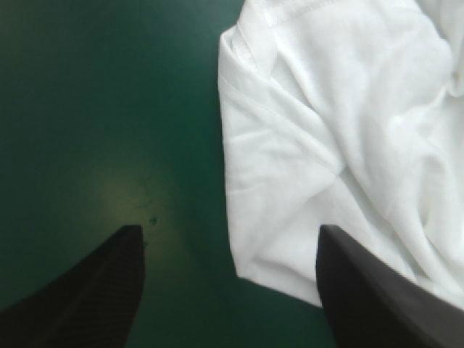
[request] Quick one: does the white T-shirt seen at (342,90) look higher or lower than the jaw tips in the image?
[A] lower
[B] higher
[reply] [B]
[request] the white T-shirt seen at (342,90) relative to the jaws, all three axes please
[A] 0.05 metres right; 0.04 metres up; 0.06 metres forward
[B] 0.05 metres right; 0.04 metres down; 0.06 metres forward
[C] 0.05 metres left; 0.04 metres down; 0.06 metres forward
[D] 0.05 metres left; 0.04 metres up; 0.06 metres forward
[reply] [A]
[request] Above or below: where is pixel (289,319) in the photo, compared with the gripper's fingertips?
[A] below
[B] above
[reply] [A]
